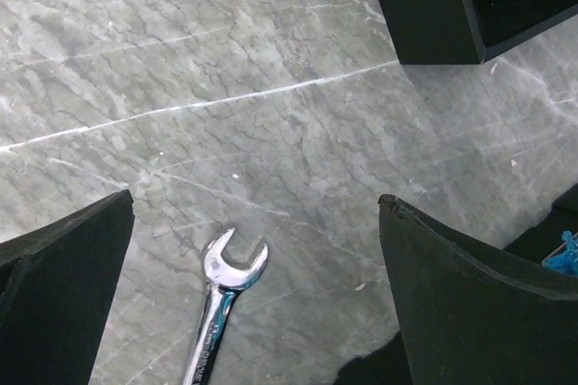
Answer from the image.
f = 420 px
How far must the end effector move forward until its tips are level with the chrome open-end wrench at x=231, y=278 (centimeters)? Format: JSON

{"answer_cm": 3.2}

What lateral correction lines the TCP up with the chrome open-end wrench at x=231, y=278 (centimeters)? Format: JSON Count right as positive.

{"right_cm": -1.9}

